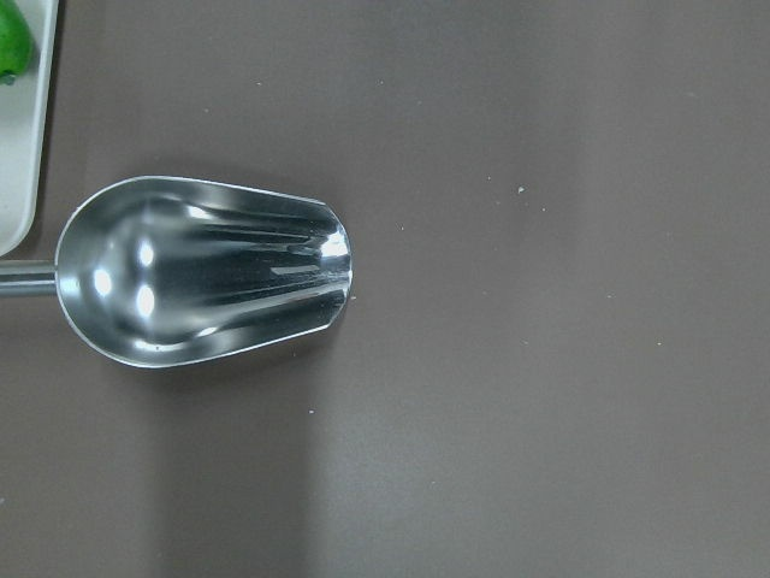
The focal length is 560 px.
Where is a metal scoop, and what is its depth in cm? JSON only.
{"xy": [206, 272], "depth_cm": 30.7}
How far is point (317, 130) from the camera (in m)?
0.320
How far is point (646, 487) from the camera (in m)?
0.334
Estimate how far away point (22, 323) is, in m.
0.328
